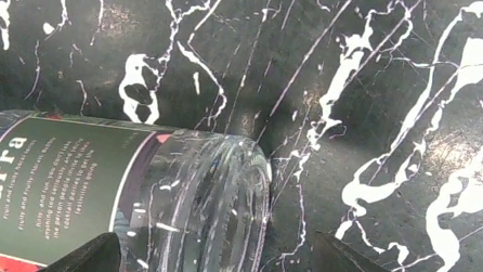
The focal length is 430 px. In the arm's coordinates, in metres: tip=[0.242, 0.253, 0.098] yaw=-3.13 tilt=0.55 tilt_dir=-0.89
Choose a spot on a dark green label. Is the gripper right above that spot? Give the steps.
Dark green label: pixel (53, 176)
Spot straight below the gripper: (230, 221)
Offset right in the image: about -0.068 m
Offset up in the image: about 0.015 m
Image right, in the arm's axes = (cos(yaw), sin(yaw)) = (cos(-3.13), sin(-3.13)) = (-1.000, -0.012)
Image up, in the arm's axes = (-sin(yaw), cos(yaw)) = (0.012, -1.000)
Move = offset right * image right + offset up * image up = -0.068 * (-1.000, -0.012) + 0.015 * (0.012, -1.000) = (0.068, -0.014) m
Target = tip + move = (0.242, 0.253) + (0.068, -0.014) = (0.310, 0.239) m
Length of the move = sqrt(0.068^2 + (-0.014)^2) = 0.069 m
Lined up (within 0.02 m)? 0.069 >= 0.02, so no
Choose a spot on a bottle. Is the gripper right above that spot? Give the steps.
Bottle: pixel (25, 186)
Spot straight below the gripper: (230, 221)
Offset right in the image: about -0.079 m
Offset up in the image: about 0.010 m
Image right, in the arm's axes = (cos(yaw), sin(yaw)) = (cos(-3.13), sin(-3.13)) = (-1.000, -0.012)
Image up, in the arm's axes = (-sin(yaw), cos(yaw)) = (0.012, -1.000)
Move = offset right * image right + offset up * image up = -0.079 * (-1.000, -0.012) + 0.010 * (0.012, -1.000) = (0.079, -0.009) m
Target = tip + move = (0.242, 0.253) + (0.079, -0.009) = (0.321, 0.244) m
Length of the move = sqrt(0.079^2 + (-0.009)^2) = 0.080 m
Lined up (within 0.02 m)? 0.080 >= 0.02, so no
